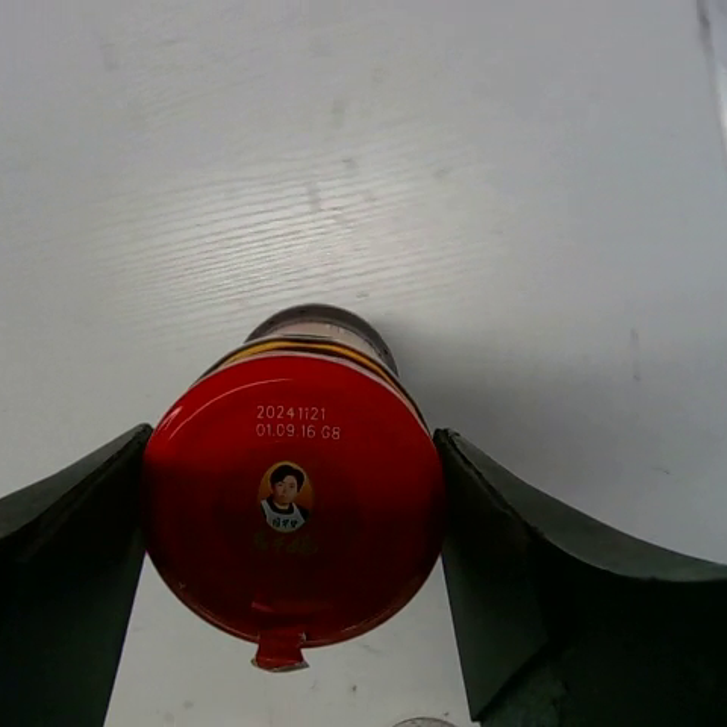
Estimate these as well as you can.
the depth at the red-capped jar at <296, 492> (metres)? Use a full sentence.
In this image, the depth of the red-capped jar at <296, 492> is roughly 0.119 metres.
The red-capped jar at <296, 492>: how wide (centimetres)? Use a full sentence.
The red-capped jar at <296, 492> measures 6.3 centimetres across.
